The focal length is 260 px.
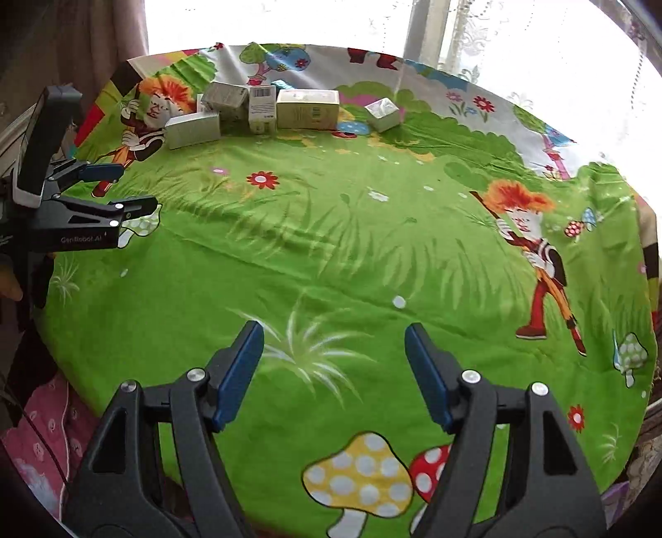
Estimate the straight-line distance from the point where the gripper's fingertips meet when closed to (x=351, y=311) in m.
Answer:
0.04

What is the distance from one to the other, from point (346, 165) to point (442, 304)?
0.656ft

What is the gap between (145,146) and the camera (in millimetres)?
292

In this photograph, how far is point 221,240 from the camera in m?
0.20

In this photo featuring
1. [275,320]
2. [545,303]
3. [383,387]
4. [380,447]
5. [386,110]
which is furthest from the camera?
[386,110]

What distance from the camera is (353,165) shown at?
11.76 inches

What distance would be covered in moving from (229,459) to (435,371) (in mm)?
122

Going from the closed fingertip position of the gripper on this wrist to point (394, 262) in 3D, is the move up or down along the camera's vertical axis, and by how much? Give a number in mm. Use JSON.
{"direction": "up", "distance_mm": 32}

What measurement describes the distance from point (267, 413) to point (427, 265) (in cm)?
16.6

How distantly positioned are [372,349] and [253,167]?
0.24m

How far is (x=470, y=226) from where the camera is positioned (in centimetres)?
25.0

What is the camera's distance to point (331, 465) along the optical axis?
0.11 metres

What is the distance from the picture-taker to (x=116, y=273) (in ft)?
0.53

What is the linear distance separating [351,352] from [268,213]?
0.472 ft

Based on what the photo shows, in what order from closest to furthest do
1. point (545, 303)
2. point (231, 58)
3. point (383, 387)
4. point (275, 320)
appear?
1. point (383, 387)
2. point (275, 320)
3. point (545, 303)
4. point (231, 58)

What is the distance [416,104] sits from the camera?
0.38 meters

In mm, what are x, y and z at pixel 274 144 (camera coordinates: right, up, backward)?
(-83, 155, -320)

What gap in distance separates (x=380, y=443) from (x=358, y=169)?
277 mm

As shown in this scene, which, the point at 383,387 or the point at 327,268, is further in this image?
the point at 327,268

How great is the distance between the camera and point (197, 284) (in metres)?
0.17

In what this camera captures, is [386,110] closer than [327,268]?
No

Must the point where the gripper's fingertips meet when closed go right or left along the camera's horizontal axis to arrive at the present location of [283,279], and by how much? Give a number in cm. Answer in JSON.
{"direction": "left", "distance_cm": 3.8}

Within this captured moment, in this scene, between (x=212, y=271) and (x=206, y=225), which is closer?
(x=212, y=271)

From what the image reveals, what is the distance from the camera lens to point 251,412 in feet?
0.40

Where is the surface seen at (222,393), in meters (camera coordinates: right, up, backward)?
(-0.037, -0.044, -0.069)

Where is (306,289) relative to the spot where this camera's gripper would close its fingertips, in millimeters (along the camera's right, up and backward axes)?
(-21, 14, -50)

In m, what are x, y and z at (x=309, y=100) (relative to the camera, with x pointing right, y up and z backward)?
(-0.039, 0.234, -0.328)
